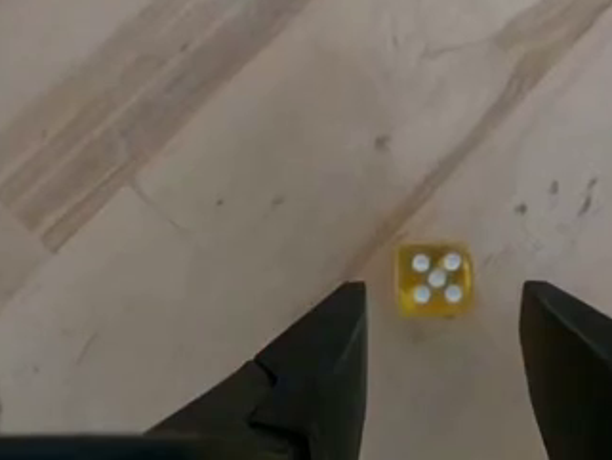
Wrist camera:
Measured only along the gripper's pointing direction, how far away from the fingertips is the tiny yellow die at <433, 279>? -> About 18 millimeters, forward only.
